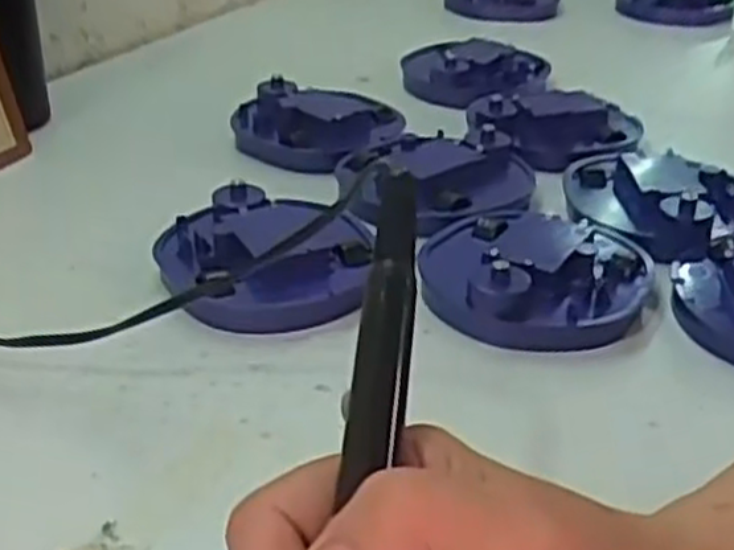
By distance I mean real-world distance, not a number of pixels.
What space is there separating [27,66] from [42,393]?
32.1 cm

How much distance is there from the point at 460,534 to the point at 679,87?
71.9 centimetres

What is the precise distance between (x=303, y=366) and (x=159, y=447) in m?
0.075

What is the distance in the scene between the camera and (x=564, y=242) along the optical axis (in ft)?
1.554

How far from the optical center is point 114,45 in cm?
80.6

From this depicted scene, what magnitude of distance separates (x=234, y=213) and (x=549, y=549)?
0.324 m

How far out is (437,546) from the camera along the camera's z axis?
0.620ft

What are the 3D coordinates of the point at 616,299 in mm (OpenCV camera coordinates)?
(116, 11, 460)

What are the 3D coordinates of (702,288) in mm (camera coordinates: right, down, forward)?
(157, 6, 464)

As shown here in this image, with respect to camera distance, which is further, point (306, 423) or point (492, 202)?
point (492, 202)

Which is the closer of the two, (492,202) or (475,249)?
(475,249)

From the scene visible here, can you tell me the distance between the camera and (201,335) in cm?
43.7

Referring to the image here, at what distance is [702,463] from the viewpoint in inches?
15.13

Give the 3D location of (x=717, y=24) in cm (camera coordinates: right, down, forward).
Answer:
(32.7, -23.4, 92.6)

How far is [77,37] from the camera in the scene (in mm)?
756

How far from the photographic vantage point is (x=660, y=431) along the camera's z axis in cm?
39.3

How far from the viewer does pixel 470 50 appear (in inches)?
29.07

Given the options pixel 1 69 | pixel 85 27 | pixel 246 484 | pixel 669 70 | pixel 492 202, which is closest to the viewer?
pixel 246 484

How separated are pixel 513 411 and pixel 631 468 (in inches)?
1.97

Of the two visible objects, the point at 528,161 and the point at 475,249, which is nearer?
the point at 475,249

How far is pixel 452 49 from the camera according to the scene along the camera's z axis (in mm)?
734

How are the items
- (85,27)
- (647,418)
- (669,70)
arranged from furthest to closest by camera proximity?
(669,70) > (85,27) > (647,418)

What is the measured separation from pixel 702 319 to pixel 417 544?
0.299 meters
